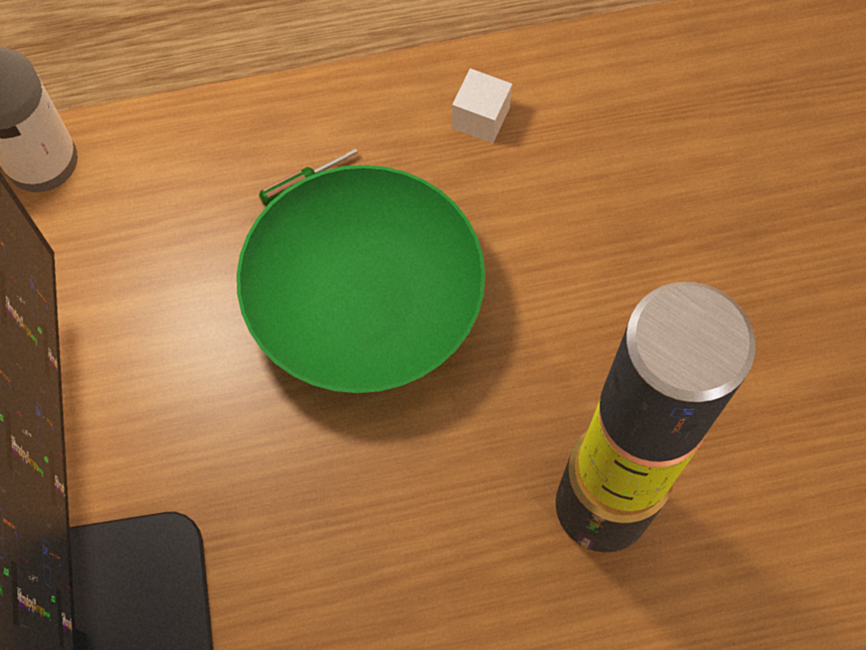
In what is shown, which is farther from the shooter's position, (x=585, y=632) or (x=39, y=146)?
(x=39, y=146)

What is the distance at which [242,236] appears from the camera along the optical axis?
3.440 feet

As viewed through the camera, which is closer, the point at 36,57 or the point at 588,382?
the point at 588,382

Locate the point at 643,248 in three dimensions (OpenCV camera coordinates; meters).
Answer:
(0.177, -0.064, 1.044)

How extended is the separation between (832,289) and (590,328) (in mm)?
205

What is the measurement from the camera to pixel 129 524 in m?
0.948

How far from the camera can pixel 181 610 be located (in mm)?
924

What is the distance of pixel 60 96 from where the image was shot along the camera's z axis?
6.957 feet

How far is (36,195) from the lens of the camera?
1063 millimetres

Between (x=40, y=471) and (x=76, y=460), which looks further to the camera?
(x=76, y=460)

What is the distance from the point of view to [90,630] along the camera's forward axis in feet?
3.014

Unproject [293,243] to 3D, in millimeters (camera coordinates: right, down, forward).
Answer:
(-115, -68, 1028)

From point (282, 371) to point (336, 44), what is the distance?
1.270m

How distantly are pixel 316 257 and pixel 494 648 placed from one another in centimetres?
34.7

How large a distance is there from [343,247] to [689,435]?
43.3 cm

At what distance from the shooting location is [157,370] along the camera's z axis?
1.004 meters

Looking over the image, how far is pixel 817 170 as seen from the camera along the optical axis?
1071 millimetres
